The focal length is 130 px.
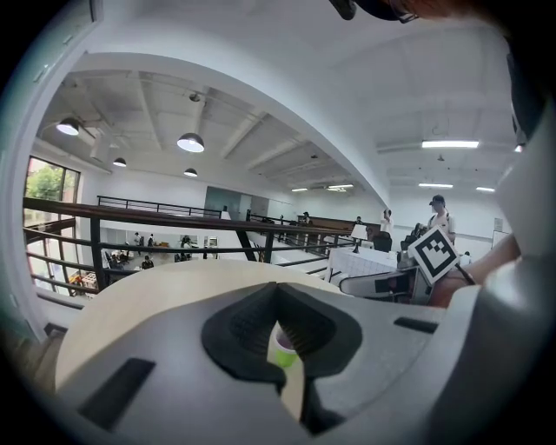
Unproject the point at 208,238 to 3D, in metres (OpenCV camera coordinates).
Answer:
(-4.102, 1.036, 7.158)

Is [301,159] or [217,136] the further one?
[301,159]

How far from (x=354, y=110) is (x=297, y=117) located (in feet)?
6.892

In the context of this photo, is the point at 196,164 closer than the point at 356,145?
No

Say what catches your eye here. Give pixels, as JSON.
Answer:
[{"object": "cup", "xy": [283, 348]}]

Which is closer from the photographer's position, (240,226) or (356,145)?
(240,226)

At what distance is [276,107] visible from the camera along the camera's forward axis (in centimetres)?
107.7

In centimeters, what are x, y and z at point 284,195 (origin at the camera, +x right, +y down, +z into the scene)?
(43.8, -167.5, 832.4)

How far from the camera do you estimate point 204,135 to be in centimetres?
395.5

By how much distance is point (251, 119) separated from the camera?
319.3 cm

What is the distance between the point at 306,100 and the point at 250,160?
17.531 ft

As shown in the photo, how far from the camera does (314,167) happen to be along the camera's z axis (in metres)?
5.558

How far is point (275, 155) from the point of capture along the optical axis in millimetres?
4922

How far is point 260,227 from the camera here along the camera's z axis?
109.4cm

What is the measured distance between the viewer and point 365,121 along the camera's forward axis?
2.384 m

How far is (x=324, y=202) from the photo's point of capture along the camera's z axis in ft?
22.236

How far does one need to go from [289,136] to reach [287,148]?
59.6 cm

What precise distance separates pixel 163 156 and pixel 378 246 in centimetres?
827.4
